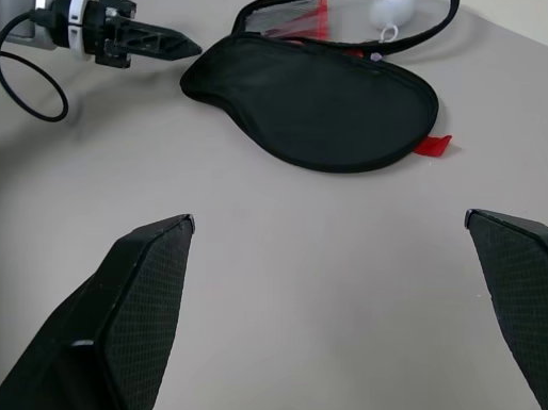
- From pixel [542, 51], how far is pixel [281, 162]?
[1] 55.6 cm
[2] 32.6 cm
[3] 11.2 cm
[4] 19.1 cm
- 2
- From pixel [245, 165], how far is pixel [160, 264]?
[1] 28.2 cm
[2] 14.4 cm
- 1
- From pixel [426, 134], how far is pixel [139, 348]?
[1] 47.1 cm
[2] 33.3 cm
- 2
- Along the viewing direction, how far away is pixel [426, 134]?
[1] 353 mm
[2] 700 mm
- 1
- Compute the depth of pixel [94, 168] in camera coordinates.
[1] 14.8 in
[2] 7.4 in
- 1
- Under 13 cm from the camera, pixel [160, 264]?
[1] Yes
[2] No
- 1
